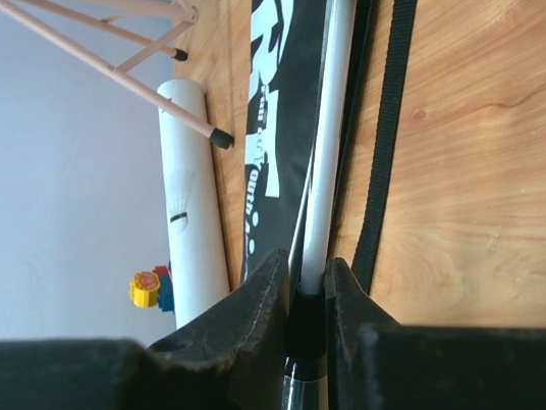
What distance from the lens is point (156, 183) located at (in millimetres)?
893

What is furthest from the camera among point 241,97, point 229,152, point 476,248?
point 229,152

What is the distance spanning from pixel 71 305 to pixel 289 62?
2.214 feet

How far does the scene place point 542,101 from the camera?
6.45 inches

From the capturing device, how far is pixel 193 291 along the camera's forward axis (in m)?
0.512

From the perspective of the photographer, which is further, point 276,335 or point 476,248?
point 476,248

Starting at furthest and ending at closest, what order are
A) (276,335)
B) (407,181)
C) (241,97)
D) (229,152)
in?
(229,152) → (241,97) → (407,181) → (276,335)

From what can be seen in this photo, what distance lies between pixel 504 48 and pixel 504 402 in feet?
0.632

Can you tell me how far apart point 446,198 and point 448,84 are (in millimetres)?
58

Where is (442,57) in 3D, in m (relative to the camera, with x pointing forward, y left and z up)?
(0.216, -0.087, 0.076)

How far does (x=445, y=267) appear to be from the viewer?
0.697ft

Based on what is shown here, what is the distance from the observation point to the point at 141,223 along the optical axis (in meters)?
0.874

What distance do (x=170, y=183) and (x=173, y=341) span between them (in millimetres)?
511

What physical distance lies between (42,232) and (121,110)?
26.5 centimetres

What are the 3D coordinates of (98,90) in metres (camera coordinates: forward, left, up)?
(0.877, 0.328, 0.218)

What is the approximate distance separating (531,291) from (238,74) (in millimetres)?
425

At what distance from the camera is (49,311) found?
31.62 inches

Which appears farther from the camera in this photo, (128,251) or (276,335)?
(128,251)

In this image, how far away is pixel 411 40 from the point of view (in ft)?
0.782

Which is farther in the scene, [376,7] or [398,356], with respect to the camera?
[376,7]

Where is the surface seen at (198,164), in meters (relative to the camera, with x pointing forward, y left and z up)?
(0.578, 0.094, 0.052)

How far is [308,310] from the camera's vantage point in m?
0.122

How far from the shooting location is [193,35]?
73.3 cm
